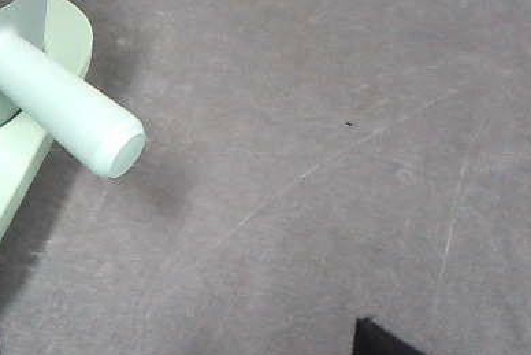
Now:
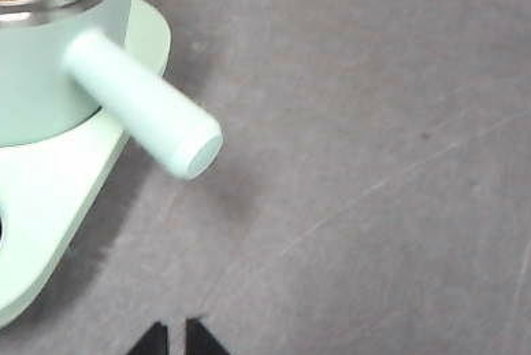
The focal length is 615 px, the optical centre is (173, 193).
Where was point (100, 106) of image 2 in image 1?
[19, 106]
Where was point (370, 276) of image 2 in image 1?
[302, 262]
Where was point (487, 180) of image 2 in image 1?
[410, 163]
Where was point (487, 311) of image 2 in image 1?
[415, 290]
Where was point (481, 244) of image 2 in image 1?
[406, 225]
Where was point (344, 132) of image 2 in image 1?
[272, 122]
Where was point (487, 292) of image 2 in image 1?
[414, 271]
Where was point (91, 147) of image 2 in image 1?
[12, 149]
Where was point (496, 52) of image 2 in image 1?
[413, 39]
